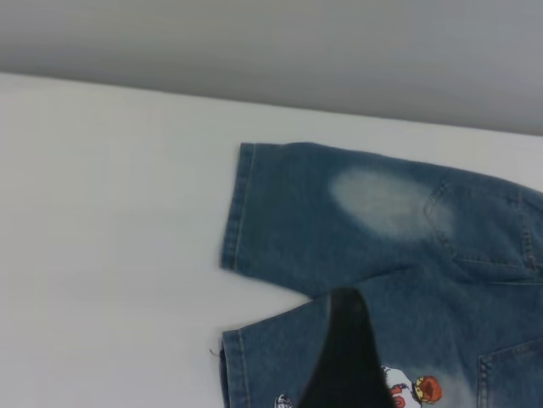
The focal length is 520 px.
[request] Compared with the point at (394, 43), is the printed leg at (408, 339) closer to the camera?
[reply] Yes
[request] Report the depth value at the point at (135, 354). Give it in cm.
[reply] It's roughly 48.6 cm from the lens.
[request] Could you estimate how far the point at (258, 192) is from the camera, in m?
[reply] 0.616 m or so.
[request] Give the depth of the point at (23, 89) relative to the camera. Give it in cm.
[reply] The point at (23, 89) sits about 64.8 cm away.
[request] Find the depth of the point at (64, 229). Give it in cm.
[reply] About 54.7 cm.
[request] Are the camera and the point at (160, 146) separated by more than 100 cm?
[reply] No
